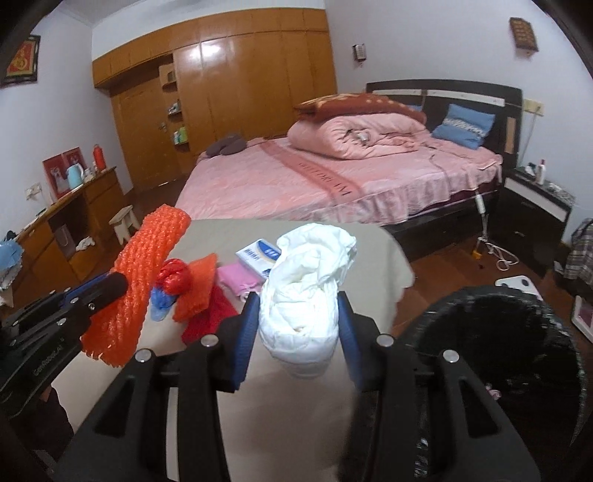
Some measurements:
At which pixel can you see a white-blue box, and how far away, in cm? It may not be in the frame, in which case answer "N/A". (258, 254), 35.7 cm
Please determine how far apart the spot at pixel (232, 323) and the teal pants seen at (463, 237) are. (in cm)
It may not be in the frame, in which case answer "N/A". N/A
